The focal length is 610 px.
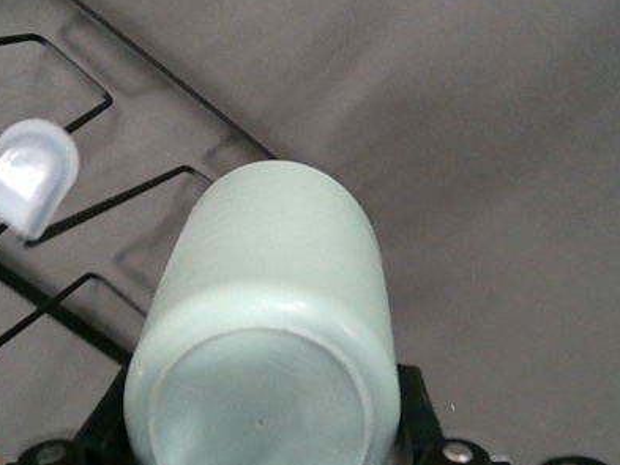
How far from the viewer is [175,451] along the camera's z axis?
12.9 cm

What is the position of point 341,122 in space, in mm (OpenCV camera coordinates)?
(15, -52, 286)

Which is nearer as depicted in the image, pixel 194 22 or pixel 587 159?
pixel 194 22

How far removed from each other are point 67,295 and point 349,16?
0.630ft

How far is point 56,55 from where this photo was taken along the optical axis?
0.880 feet

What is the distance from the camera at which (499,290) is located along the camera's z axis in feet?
1.046

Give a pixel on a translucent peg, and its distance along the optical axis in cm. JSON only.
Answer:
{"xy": [22, 177], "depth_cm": 13.2}

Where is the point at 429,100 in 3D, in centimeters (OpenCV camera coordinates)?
(5.6, -6.3, 28.5)

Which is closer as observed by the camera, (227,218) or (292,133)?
(227,218)

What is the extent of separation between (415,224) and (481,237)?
3.5cm

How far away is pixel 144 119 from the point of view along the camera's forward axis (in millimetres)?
280

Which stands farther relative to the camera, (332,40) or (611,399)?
(611,399)

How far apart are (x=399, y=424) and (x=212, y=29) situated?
7.86 inches

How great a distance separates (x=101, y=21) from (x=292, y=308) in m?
0.201

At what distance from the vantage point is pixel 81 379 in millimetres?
320

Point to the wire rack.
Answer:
[26, 44]

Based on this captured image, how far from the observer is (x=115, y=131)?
28.1 centimetres

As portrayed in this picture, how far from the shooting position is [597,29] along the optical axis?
0.279 meters

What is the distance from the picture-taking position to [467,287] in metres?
0.317
